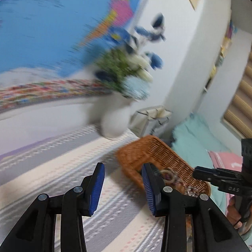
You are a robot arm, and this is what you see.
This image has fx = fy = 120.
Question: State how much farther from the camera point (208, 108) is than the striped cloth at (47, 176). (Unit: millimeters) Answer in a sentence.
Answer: Point (208, 108) is 937 mm farther back.

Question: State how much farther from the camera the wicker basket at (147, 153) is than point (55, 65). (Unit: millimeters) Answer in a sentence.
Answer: The wicker basket at (147, 153) is 181 mm farther back.

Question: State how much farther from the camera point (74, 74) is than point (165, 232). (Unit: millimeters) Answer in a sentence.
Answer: Point (74, 74) is 246 mm farther back.

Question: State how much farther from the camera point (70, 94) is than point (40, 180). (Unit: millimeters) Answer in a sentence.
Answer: Point (70, 94) is 97 mm farther back.

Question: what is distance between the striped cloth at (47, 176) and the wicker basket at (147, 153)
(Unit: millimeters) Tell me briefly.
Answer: Just about 321 mm.

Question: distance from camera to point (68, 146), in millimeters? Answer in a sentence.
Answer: Point (68, 146) sits about 329 mm away.

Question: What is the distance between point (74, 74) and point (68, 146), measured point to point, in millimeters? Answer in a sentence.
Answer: They're about 205 mm apart.

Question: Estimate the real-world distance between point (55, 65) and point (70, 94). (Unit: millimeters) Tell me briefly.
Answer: Best guess: 101 mm.

